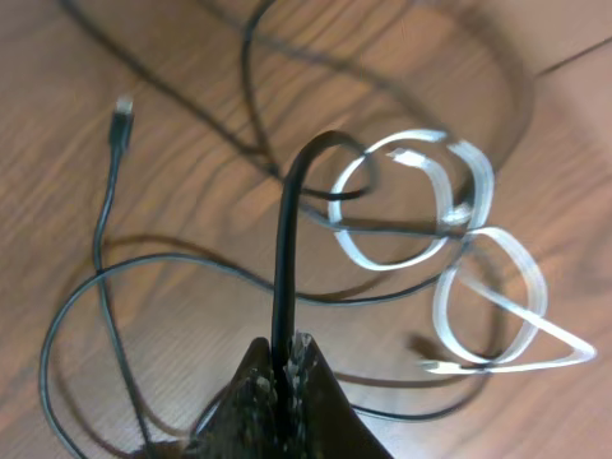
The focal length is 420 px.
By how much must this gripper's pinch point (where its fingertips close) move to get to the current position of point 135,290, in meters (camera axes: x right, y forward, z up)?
(-0.107, 0.175, -0.006)

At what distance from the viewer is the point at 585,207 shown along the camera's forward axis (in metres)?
0.345

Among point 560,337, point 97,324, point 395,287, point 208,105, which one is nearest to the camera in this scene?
point 97,324

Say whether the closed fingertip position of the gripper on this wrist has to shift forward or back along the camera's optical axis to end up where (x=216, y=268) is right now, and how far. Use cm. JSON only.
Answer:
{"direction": "forward", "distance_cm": 18.7}

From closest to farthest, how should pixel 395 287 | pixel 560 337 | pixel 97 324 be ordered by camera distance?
pixel 97 324, pixel 395 287, pixel 560 337

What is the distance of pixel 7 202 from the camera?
0.834ft

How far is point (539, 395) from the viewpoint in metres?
0.330

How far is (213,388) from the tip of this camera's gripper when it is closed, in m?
0.206

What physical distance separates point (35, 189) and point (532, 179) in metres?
0.363

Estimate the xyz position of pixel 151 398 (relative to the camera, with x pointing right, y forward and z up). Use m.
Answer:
(-0.104, 0.269, -0.113)

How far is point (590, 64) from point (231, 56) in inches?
10.36

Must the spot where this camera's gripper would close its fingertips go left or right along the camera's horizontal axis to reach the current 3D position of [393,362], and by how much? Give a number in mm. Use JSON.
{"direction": "right", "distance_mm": 70}

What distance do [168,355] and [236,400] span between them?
0.735 feet

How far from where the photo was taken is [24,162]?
10.14 inches

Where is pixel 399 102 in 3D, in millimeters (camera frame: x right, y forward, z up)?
(70, 315, 95)

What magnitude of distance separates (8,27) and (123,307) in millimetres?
203

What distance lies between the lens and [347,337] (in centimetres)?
30.0

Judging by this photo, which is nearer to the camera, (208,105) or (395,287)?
(208,105)

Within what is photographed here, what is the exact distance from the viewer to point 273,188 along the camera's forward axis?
292 millimetres

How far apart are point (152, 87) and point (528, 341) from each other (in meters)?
0.336

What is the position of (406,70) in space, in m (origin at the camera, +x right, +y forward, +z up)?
(0.075, 0.317, 0.120)

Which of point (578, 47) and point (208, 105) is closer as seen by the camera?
point (208, 105)

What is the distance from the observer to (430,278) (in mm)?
315

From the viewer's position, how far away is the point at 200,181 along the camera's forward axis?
282mm

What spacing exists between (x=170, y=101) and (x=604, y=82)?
0.317 meters

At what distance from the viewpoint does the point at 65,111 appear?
264 millimetres

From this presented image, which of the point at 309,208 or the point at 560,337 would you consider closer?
the point at 309,208
